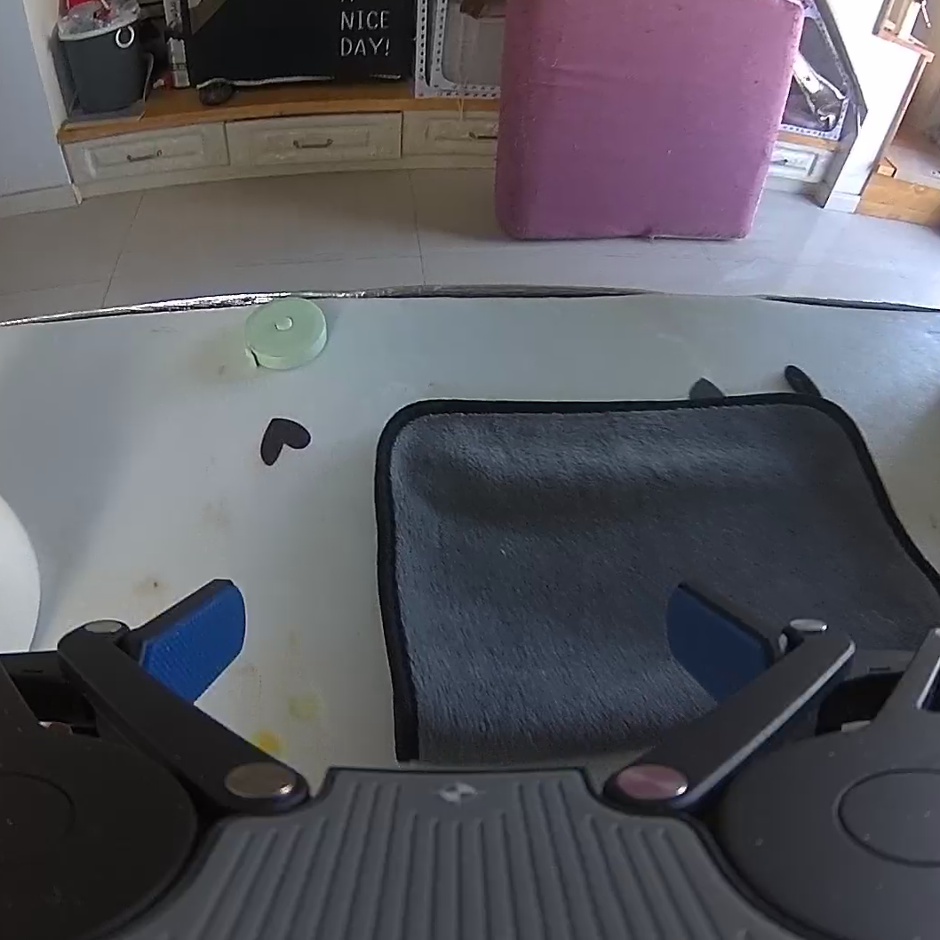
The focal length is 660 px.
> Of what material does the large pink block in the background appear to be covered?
Woven fabric
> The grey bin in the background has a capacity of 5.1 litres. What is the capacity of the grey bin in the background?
The capacity of the grey bin is 5.1 litres.
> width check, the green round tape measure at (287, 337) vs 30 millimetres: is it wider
yes
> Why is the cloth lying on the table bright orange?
The cloth is not bright orange; it is grey with a black border.
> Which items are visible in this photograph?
The photograph shows a gripper, a cloth, a round green object resembling a tape measure, a white table, a pink upholstered block, a bin and a row of drawers.
